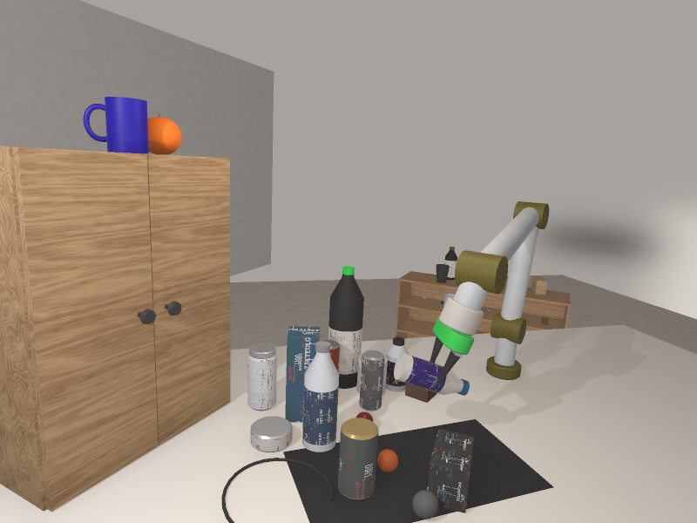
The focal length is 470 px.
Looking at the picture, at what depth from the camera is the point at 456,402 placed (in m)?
1.17

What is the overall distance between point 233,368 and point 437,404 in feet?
1.84

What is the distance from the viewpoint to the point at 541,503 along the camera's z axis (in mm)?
821

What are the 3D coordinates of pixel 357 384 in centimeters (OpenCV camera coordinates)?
(2.3, 31.6, 119.4)

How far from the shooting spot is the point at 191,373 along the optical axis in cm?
97.8

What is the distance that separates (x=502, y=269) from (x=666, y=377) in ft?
2.89

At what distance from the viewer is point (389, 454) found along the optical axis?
2.872ft

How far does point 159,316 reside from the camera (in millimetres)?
882

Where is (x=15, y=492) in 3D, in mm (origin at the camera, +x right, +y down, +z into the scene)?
(-559, 388, 783)

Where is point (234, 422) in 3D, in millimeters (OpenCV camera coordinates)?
(-250, 354, 1027)

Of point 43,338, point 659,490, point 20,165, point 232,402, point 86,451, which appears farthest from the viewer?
point 232,402

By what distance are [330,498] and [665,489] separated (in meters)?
0.63

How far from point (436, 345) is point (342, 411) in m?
0.30

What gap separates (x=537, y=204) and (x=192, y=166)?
91.7cm

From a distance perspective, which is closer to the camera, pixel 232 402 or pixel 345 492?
pixel 345 492

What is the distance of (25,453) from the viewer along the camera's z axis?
2.444 ft

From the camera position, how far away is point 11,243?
667 millimetres

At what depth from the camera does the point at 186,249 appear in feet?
3.01

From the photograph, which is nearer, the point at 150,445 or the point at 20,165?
the point at 20,165

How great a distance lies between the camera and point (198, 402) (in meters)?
1.01

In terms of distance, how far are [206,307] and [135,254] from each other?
21.9cm

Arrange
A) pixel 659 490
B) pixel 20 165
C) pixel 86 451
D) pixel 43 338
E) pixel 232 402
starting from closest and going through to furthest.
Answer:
pixel 20 165
pixel 43 338
pixel 86 451
pixel 659 490
pixel 232 402

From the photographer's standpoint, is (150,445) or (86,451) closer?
(86,451)
